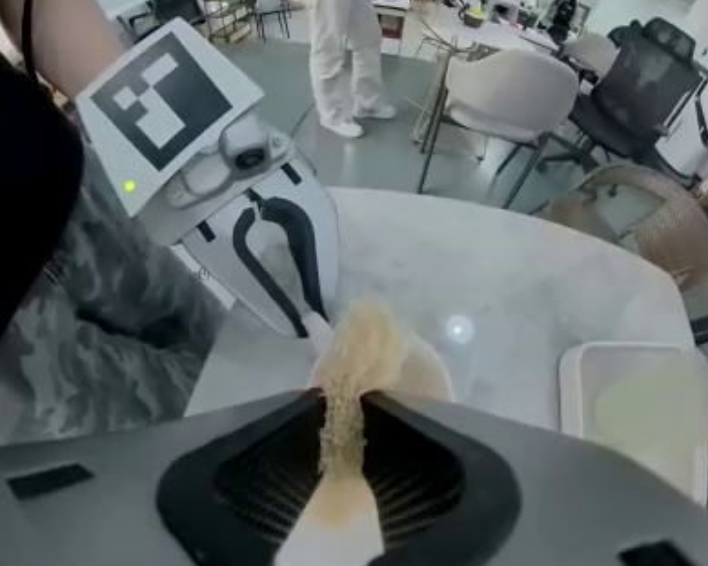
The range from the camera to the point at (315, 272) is 6.7 in.
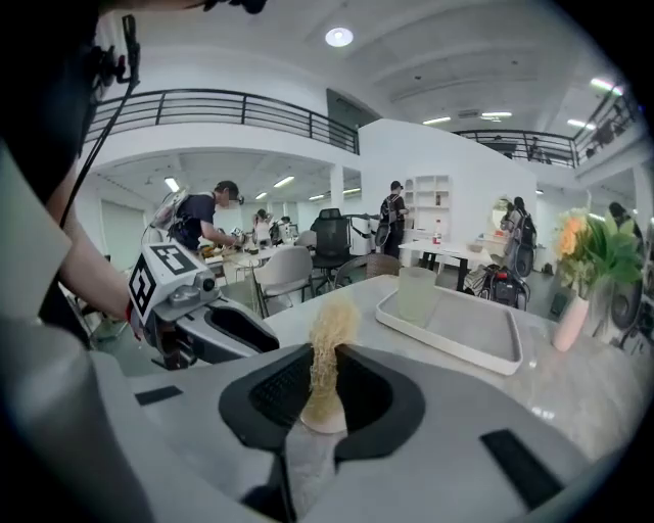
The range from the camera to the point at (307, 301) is 17.1 in.
